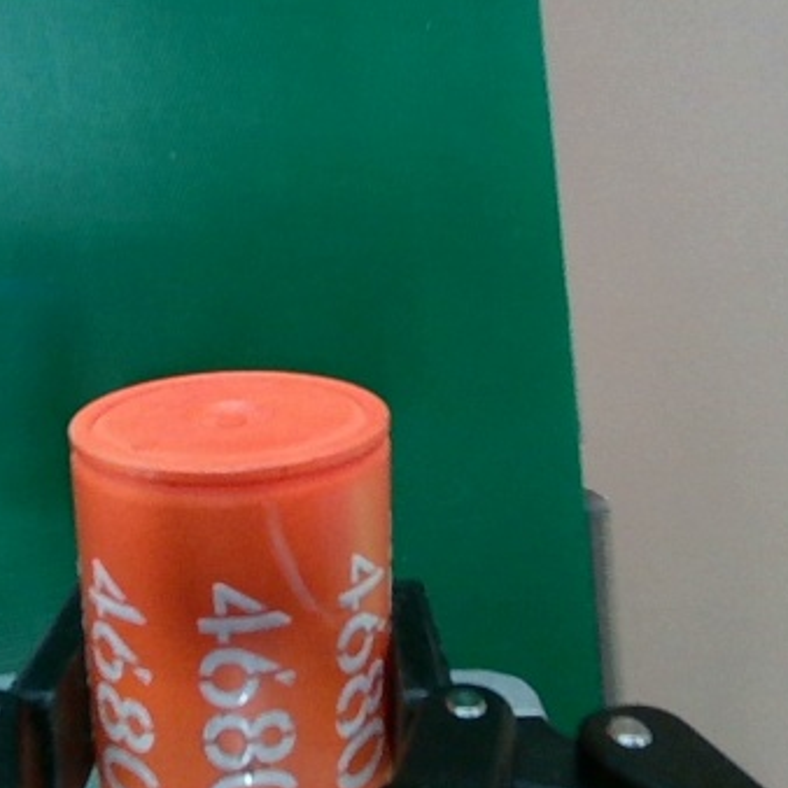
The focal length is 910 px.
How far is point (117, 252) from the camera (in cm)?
16.7
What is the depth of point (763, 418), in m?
0.287
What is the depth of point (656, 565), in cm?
28.0
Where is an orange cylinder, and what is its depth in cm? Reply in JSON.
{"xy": [234, 493], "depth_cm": 10.7}
